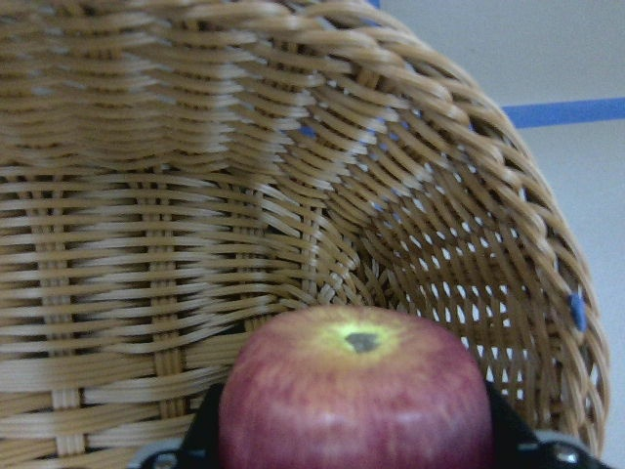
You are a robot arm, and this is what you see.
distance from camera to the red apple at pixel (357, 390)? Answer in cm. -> 11.5
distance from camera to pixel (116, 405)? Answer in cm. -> 15.5
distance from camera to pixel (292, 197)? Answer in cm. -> 16.9
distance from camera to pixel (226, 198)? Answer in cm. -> 16.4
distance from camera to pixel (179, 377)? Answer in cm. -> 15.9
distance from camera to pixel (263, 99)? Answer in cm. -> 12.9
